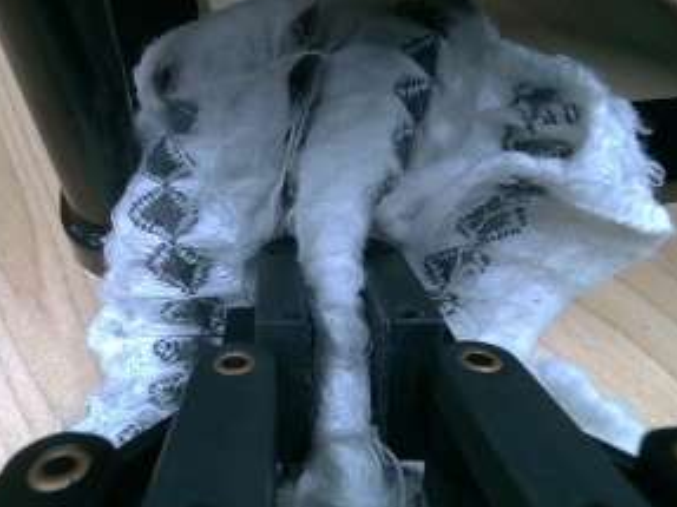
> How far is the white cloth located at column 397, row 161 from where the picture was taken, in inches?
Depth: 3.8 in.
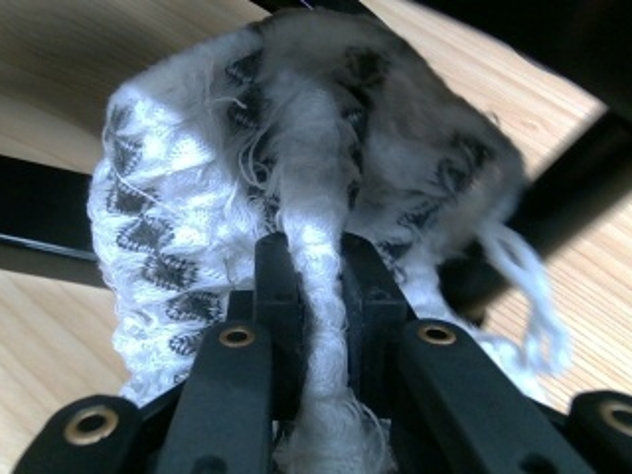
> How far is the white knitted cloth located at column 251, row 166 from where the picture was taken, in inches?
Depth: 3.6 in.
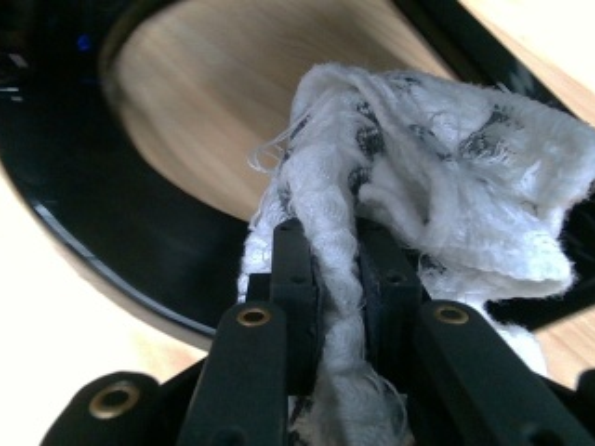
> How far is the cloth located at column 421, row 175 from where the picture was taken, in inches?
Depth: 3.6 in.
